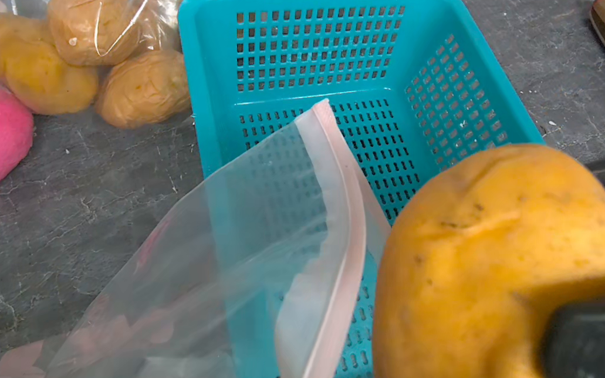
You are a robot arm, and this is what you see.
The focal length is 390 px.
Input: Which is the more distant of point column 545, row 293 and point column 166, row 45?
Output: point column 166, row 45
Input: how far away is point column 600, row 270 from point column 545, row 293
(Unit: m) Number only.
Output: 0.011
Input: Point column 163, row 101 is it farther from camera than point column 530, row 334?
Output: yes
